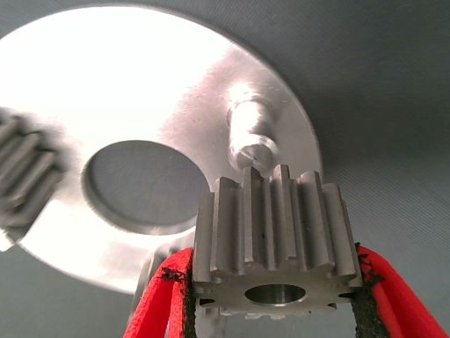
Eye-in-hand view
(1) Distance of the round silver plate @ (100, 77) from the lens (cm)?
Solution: About 10.7 cm from the camera.
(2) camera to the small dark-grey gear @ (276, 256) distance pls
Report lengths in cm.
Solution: 7.4 cm.
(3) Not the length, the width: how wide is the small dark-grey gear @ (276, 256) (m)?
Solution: 0.037 m
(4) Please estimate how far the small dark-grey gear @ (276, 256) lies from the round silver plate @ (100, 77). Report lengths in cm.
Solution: About 7.8 cm.
